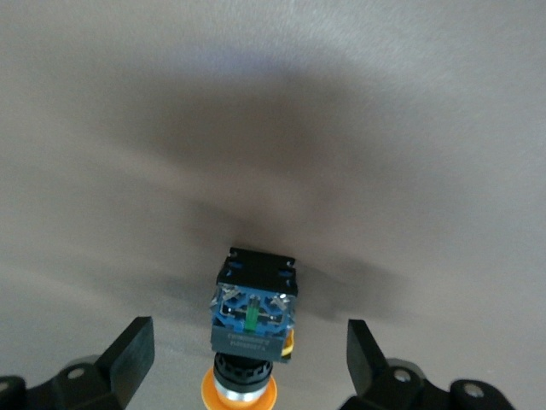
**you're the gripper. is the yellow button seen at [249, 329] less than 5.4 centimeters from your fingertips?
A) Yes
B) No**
A)

